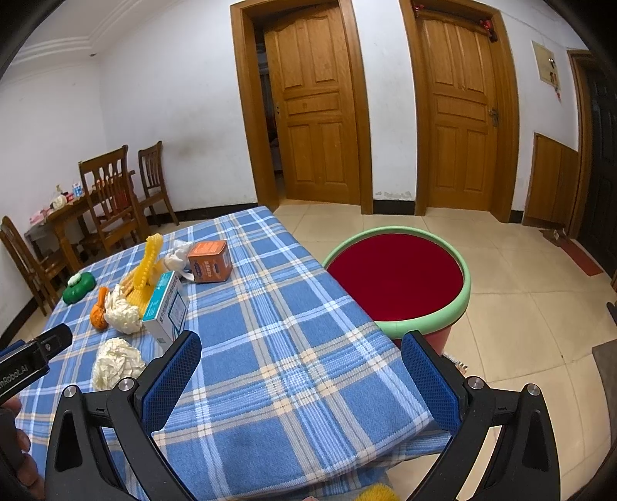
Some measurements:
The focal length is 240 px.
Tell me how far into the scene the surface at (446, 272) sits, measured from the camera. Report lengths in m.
0.354 m

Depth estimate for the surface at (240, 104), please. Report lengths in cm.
156.5 cm

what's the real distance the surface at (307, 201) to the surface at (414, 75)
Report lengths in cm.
154.7 cm

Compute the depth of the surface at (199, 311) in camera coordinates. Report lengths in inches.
10.6 in

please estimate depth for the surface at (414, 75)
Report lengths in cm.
116.6 cm

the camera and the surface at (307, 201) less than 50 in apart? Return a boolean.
False

